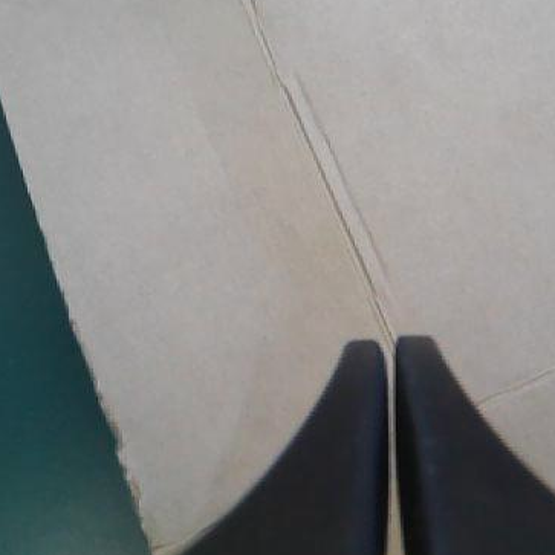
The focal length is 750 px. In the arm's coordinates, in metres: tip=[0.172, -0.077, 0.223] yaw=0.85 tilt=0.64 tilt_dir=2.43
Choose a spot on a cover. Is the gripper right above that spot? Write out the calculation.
Cover: pixel (159, 204)
Going straight down, the gripper lands at: (394, 404)
Offset right in the picture ≈ -0.088 m
Offset up in the picture ≈ 0.076 m
Picture right, in the arm's axes = (cos(yaw), sin(yaw)) = (cos(0.85), sin(0.85)) = (0.660, 0.751)
Picture up, in the arm's axes = (-sin(yaw), cos(yaw)) = (-0.751, 0.660)
Move = offset right * picture right + offset up * picture up = -0.088 * (0.660, 0.751) + 0.076 * (-0.751, 0.660) = (-0.115, -0.016) m
Goal = tip + move = (0.172, -0.077) + (-0.115, -0.016) = (0.057, -0.093) m
Distance to move = sqrt((-0.115)^2 + (-0.016)^2) = 0.116 m
Lined up (within 0.02 m)? 0.116 >= 0.02, so no
